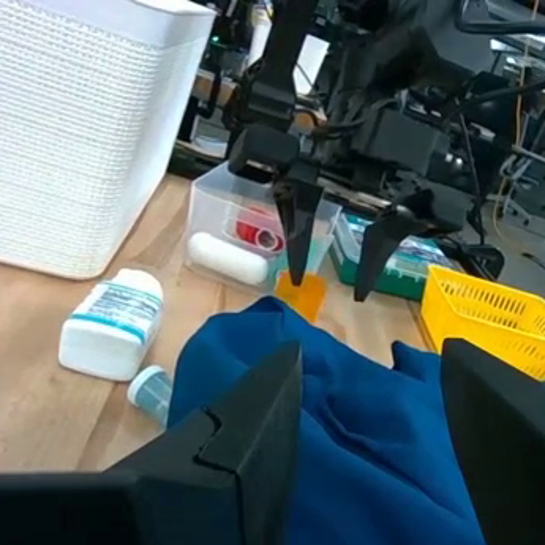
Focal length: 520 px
- Tell me the width of the white bottle at pixel (109, 329) in the real world. Measure in cm.
- 4.9cm.
